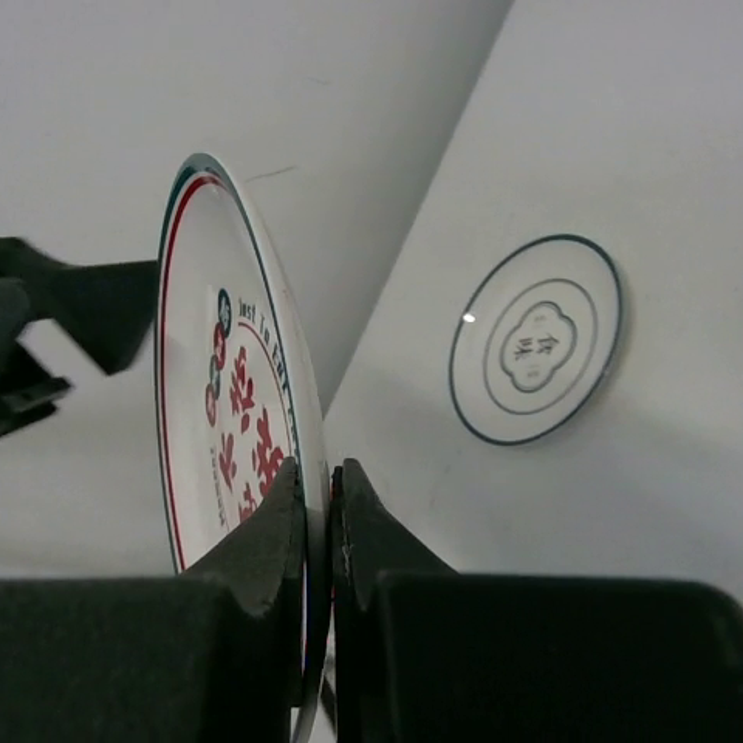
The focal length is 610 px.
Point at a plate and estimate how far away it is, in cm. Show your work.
Location: (539, 325)
Edges: (473, 433), (598, 246)
Span in the image = √((598 − 473)² + (433 − 246)²) = 225 px
Physical span ≈ 18.4 cm
Distance = focal length × physical span ÷ span in the image = 610 × 18.4 ÷ 225 = 49.9 cm
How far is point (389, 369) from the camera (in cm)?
69.1
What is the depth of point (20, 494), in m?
0.77
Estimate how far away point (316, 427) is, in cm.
12.8
